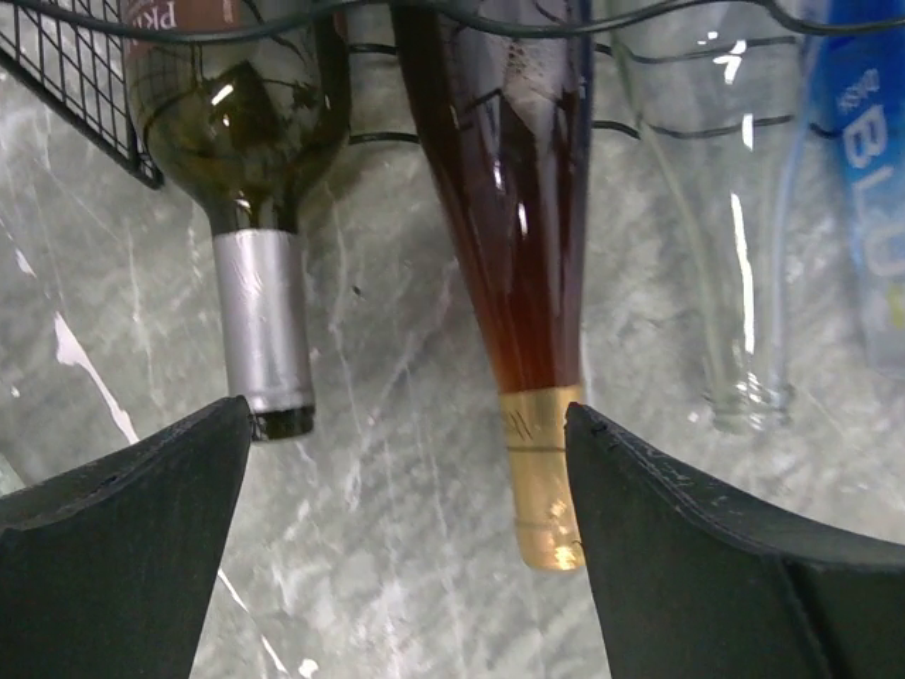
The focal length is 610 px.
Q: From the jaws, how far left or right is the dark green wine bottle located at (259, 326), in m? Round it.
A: left 0.05 m
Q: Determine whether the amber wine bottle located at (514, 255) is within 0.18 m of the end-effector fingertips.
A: yes
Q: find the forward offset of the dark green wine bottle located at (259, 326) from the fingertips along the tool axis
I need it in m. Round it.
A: 0.05 m
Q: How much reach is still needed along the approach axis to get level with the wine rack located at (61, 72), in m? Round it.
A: 0.16 m
